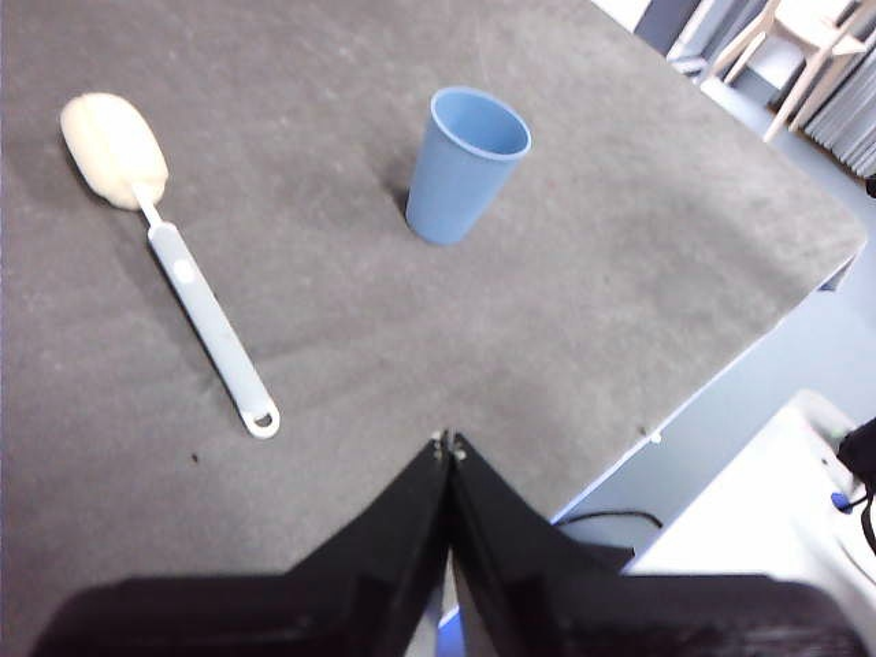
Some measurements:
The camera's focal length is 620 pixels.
**Suppose the grey handle is slid to the right in the camera's view while the gripper stays still. Relative to the gripper, is the grey handle moving away from it or toward it?**
toward it

**Would the cup have to shift right in the image to move horizontally toward the grey handle?**
no

